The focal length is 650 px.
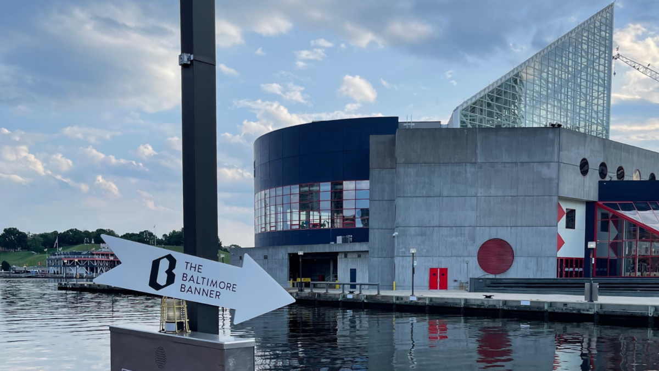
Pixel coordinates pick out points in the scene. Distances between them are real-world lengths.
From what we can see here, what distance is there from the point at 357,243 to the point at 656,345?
39182 millimetres

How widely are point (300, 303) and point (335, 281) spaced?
57.1 ft

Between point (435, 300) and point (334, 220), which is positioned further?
point (334, 220)

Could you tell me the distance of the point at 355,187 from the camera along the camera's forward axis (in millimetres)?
68000

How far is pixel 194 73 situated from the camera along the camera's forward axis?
7.17m

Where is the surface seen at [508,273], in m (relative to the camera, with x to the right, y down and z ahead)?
(15.48, 7.63, 56.09)

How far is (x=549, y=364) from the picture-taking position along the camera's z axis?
66.1 feet

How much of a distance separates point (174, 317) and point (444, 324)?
28337mm

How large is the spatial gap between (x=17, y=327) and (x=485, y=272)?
3712 centimetres

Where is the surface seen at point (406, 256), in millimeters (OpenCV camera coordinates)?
(6739, 6236, 56750)

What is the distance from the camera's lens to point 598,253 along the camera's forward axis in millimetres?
61156

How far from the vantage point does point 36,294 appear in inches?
3068

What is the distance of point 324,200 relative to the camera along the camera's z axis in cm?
7025

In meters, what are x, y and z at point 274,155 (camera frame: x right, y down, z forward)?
(-6.43, -3.52, 75.69)

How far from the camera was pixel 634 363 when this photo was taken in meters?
20.4

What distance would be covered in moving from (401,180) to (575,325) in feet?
85.7

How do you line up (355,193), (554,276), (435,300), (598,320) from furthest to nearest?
(355,193) > (554,276) > (435,300) > (598,320)

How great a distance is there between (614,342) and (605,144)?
41.0 metres

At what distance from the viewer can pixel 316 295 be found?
51.9 metres

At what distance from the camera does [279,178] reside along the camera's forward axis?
74.9 meters

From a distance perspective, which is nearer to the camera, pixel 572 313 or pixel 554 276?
pixel 572 313

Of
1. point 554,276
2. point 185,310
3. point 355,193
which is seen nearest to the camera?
point 185,310

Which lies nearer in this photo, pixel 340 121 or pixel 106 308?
pixel 106 308
